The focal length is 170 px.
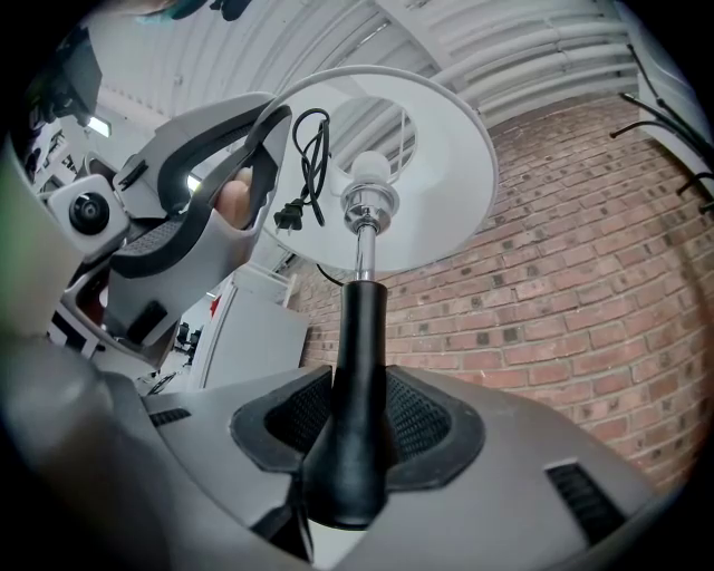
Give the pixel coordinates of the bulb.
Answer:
[369, 170]

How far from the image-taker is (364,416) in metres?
0.09

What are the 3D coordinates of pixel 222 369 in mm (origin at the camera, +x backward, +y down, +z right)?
(-655, 436, -680)

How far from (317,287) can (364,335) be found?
4.374 ft

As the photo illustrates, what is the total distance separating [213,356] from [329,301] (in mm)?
760

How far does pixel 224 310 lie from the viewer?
744mm

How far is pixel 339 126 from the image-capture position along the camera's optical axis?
1.14 meters

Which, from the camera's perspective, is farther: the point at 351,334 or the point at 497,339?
the point at 497,339

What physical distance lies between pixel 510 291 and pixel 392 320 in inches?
17.82

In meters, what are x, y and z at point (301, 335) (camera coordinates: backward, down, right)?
(-1.036, 0.338, -0.365)

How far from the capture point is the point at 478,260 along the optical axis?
1.728 feet

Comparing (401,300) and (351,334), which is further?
(401,300)

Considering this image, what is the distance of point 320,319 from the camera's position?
1130mm

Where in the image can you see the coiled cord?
(312, 146)

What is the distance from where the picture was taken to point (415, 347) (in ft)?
1.87

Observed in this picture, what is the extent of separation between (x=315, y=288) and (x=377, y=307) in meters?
1.36

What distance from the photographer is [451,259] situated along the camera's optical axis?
0.61 m

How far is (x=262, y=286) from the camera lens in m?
1.60

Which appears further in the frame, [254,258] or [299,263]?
[254,258]
